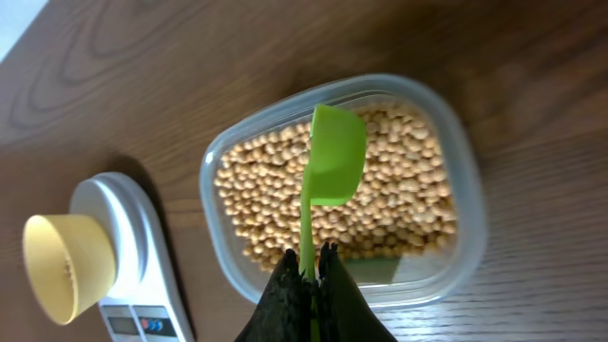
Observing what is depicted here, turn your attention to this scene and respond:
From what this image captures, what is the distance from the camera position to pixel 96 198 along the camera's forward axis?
34.1cm

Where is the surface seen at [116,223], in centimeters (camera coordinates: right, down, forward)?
(-19.7, 5.8, 32.7)

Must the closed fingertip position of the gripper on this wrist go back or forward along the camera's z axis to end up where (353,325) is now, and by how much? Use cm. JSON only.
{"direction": "back", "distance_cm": 3.8}

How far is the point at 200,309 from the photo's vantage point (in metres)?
0.34

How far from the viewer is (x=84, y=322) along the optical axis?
18.69 inches

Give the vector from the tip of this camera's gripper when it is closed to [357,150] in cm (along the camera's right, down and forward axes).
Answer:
(2.3, -4.2, 2.8)

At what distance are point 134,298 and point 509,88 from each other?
0.42 meters

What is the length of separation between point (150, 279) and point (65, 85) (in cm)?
30.1

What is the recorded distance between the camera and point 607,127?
16.1 cm

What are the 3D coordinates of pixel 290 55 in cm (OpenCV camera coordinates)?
(-0.9, -9.1, 24.7)

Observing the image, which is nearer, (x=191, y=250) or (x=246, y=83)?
(x=246, y=83)

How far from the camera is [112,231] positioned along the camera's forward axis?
33.2 centimetres

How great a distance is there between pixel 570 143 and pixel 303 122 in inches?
5.84

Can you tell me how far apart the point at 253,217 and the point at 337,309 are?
0.15m

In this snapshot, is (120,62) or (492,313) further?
(120,62)

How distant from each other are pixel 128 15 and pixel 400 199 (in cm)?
35.2

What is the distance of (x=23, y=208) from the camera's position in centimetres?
54.0

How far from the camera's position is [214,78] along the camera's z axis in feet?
0.95

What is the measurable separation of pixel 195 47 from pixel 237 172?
0.538 ft

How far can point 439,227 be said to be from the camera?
16.2 cm

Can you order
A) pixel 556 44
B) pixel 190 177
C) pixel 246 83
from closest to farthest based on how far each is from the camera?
pixel 556 44 < pixel 246 83 < pixel 190 177

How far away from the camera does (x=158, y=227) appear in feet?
1.11

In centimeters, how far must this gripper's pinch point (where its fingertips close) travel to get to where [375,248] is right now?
10.6

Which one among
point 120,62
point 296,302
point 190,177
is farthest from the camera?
point 120,62

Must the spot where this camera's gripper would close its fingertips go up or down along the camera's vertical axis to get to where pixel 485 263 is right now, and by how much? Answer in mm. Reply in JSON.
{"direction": "down", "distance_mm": 25}

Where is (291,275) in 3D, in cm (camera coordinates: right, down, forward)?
(-0.3, 2.8, 8.1)

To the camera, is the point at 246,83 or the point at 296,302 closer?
the point at 296,302
